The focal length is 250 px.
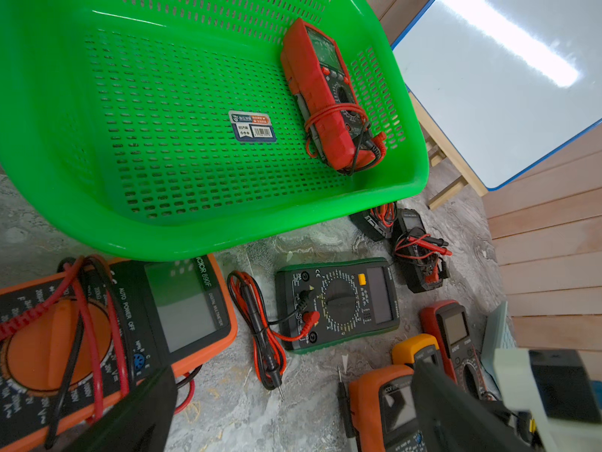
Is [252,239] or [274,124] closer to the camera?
[252,239]

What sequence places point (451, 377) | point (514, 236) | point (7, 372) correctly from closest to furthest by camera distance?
point (7, 372) → point (451, 377) → point (514, 236)

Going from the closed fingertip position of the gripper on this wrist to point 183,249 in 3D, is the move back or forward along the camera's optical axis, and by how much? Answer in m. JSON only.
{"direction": "forward", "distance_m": 0.031}

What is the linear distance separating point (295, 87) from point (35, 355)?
32.1 cm

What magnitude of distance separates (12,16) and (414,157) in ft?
1.104

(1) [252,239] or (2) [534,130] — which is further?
(2) [534,130]

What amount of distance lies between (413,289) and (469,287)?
0.214 meters

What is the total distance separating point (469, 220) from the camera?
58.3 centimetres

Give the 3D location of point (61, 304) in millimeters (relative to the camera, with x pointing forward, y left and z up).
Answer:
(130, 127, -39)

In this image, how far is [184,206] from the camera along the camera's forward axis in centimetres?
22.4

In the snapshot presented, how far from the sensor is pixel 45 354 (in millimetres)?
121

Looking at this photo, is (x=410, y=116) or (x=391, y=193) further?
(x=410, y=116)

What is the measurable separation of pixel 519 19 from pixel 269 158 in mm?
343

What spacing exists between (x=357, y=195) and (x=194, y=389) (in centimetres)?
18.6

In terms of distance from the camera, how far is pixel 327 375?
267 millimetres

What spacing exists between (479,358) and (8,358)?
0.597 meters

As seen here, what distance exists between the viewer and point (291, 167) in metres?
0.310

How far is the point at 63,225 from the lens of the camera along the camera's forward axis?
0.338 ft

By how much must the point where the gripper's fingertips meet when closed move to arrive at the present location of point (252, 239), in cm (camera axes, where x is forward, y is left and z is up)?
(5.7, 2.7, 4.5)

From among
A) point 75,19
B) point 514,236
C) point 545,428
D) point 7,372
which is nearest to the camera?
point 7,372

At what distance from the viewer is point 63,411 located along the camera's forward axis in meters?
0.118

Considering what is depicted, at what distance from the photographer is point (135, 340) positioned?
144 mm

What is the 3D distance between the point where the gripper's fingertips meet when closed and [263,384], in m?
0.150

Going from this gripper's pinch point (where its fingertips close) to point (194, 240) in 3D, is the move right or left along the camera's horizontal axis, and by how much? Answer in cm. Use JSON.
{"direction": "left", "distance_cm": 5.3}

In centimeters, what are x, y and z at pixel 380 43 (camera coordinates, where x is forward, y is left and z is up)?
(33.0, -10.1, 21.7)

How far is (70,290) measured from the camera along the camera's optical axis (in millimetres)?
137

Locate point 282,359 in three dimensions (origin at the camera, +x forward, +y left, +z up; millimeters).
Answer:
(228, 17, -114)
